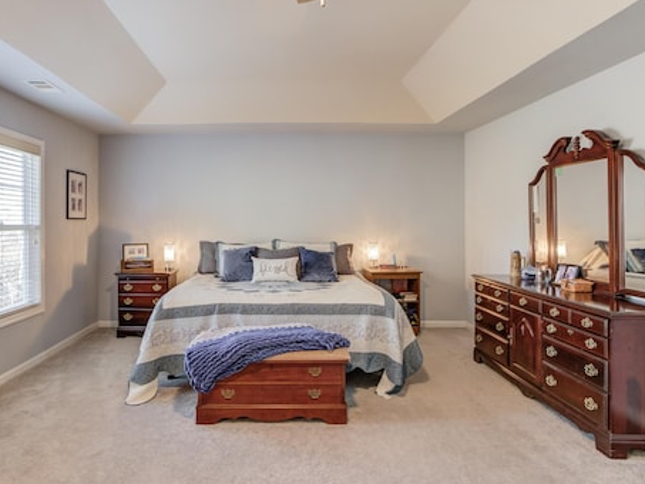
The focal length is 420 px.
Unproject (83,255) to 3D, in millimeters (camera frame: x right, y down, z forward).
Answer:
(-2821, 160, 4691)

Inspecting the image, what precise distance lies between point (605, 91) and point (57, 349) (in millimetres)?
5237

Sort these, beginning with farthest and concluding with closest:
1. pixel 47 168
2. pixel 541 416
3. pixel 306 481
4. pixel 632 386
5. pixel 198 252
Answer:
pixel 198 252, pixel 47 168, pixel 541 416, pixel 632 386, pixel 306 481

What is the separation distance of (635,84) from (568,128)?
26.1 inches

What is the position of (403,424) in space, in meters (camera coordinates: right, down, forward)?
(0.50, 1.17, 2.86)

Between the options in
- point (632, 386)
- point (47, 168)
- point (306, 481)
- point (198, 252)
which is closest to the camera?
point (306, 481)

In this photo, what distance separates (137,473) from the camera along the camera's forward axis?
218 cm

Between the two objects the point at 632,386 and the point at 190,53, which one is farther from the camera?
the point at 190,53

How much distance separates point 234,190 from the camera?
524cm

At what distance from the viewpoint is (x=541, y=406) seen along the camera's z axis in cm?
324

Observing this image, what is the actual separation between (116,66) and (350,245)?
3217mm

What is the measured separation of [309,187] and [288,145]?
1.94 feet

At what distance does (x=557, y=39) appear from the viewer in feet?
8.87

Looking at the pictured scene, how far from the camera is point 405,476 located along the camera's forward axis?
91.0 inches

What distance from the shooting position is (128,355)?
4.05 metres

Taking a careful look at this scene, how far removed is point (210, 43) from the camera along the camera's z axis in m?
3.43

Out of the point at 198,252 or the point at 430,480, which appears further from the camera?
the point at 198,252

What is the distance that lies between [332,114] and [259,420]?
322 centimetres

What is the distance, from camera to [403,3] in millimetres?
2938

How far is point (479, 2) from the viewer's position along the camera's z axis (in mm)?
2934

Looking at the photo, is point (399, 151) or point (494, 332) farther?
point (399, 151)

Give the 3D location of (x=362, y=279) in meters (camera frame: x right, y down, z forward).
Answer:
(0.41, 0.40, 4.65)

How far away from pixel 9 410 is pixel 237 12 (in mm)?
3251
